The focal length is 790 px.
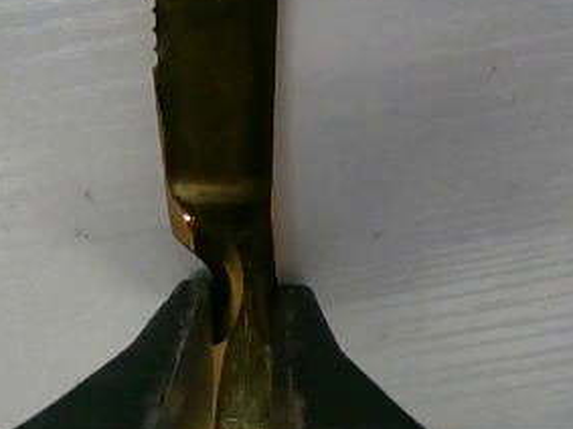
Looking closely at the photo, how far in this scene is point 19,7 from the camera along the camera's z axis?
119 millimetres

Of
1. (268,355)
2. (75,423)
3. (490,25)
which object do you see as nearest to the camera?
(75,423)

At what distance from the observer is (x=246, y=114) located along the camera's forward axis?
0.125 meters

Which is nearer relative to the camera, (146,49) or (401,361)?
(146,49)

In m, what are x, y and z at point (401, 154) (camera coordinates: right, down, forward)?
(0.019, -0.010, 0.134)

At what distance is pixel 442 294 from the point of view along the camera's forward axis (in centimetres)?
14.9

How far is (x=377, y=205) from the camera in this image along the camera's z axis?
0.139 meters

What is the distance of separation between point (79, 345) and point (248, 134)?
0.057 meters

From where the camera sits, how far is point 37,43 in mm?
122

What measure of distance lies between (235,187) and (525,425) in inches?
3.32

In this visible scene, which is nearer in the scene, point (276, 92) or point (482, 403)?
point (276, 92)

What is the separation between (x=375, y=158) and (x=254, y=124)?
0.022 meters

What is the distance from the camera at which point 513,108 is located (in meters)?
0.130

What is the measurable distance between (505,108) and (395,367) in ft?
0.188

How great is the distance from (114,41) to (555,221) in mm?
82

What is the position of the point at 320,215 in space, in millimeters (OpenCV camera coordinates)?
(6, 0, 139)

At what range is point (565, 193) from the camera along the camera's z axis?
0.454 ft

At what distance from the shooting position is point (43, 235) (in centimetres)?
14.0

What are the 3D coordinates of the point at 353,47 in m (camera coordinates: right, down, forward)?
(0.010, -0.026, 0.124)

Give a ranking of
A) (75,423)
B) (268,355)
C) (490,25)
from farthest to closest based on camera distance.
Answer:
1. (268,355)
2. (490,25)
3. (75,423)

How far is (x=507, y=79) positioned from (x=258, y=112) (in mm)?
40

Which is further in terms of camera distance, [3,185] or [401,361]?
[401,361]

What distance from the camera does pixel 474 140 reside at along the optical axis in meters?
0.133
